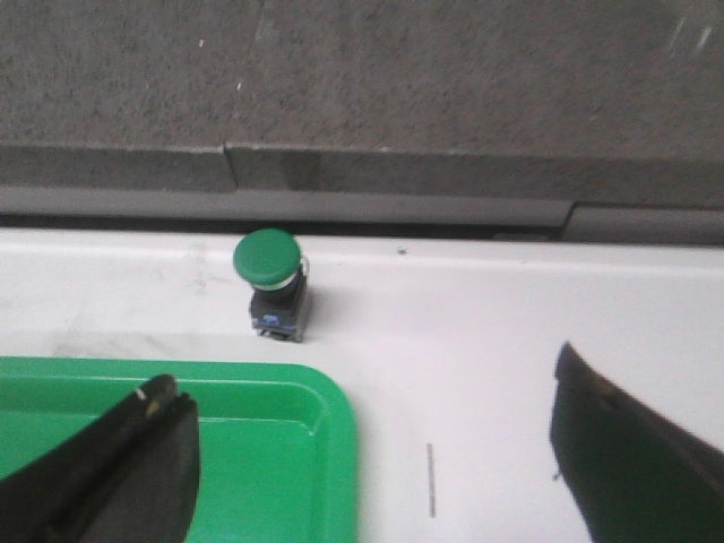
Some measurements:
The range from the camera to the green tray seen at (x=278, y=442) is 32 centimetres.
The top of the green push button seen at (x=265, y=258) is 8 centimetres above the work surface.
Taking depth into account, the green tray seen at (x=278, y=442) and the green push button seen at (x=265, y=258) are 11 centimetres apart.
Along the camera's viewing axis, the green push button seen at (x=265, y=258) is 31 centimetres out.
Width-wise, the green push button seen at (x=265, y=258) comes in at 3 centimetres.
